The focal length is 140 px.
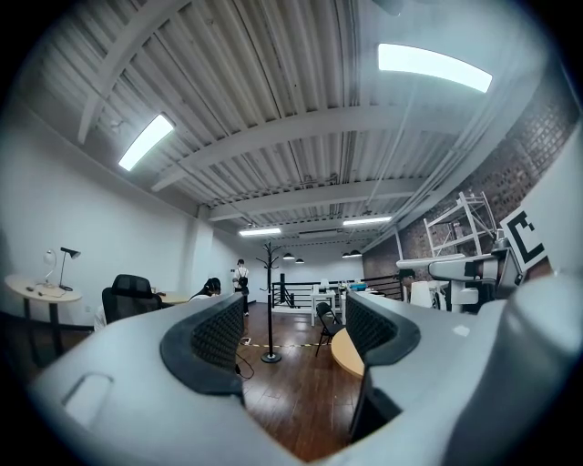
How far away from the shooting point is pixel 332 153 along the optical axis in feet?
6.254

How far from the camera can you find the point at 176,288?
236.8 centimetres

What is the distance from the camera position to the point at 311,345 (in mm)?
1881

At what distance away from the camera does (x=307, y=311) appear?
3.866 metres

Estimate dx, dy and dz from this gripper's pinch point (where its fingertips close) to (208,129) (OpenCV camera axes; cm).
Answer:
(-111.3, -134.8, 126.6)

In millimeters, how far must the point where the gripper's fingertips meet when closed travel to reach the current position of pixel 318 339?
2818

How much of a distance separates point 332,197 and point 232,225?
3395 mm

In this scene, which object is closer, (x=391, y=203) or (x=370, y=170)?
(x=370, y=170)

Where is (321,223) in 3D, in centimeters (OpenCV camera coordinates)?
(90.3, -20.2, 447.3)

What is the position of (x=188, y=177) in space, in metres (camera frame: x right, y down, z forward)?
(-2.054, -1.007, 2.201)

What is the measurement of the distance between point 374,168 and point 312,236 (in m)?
3.001

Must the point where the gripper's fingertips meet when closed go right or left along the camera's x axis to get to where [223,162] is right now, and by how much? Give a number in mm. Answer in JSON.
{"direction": "left", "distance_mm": 1144}

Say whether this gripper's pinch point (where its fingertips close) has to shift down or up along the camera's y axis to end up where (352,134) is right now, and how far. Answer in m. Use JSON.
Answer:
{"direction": "up", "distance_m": 1.344}

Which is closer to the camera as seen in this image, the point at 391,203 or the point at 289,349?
the point at 289,349

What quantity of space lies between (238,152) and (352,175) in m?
1.983

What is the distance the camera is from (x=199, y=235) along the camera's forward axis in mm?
2998

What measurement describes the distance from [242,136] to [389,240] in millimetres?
5277

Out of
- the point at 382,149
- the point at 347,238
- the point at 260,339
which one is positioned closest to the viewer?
the point at 382,149

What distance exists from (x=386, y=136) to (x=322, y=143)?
94.0cm

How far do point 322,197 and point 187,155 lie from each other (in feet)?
8.170

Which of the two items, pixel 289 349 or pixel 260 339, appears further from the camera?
pixel 260 339

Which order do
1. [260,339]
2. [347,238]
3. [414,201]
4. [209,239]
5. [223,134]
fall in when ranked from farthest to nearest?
[347,238] → [209,239] → [414,201] → [260,339] → [223,134]

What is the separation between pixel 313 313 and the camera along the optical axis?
311.0 cm

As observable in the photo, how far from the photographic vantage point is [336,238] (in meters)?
4.906

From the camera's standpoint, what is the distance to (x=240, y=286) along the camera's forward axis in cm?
379.3

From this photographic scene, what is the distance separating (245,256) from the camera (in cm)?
520.6

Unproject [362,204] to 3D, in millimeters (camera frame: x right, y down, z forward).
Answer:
(1833, -678, 3438)
